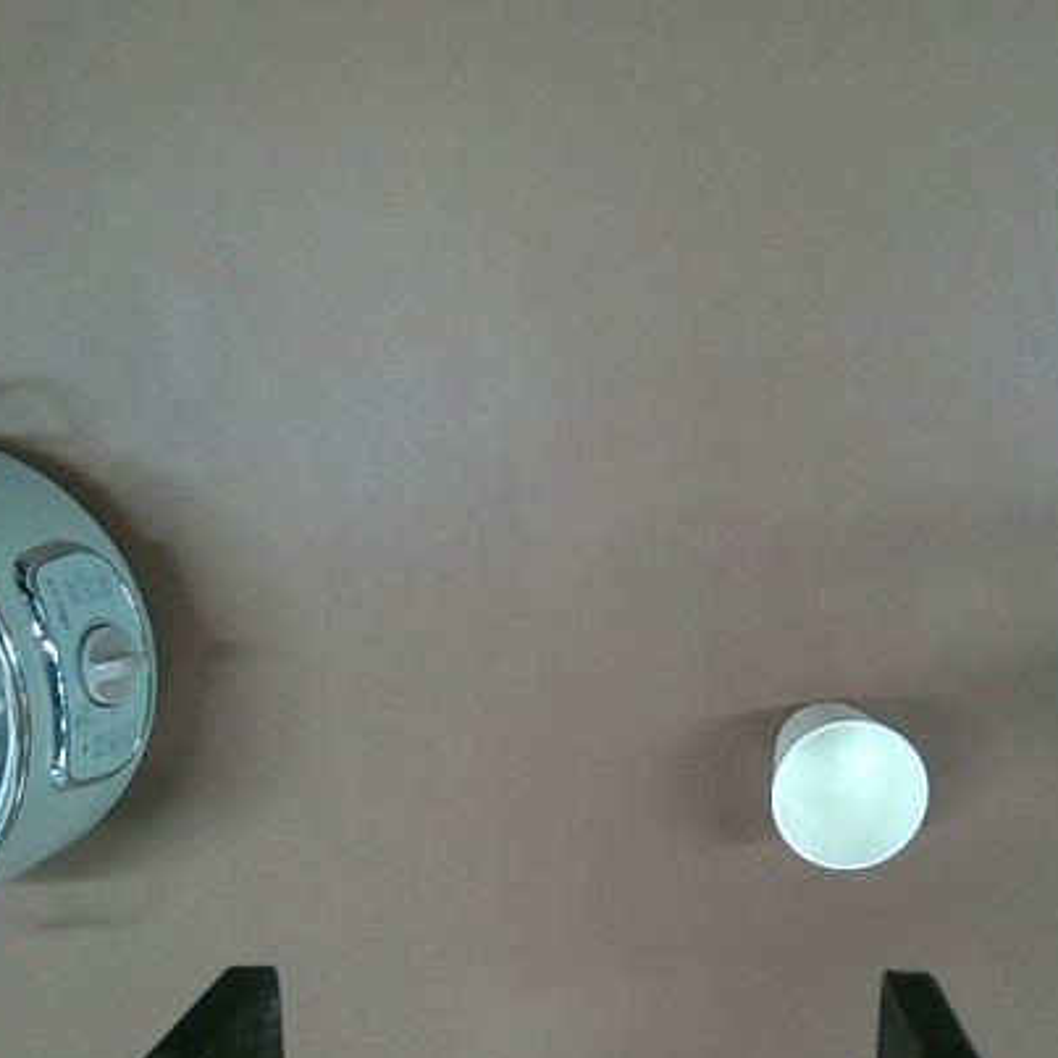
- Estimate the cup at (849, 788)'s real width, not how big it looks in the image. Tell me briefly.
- Around 7.6 centimeters across.
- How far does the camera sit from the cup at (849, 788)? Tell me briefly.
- Around 51.0 centimeters.
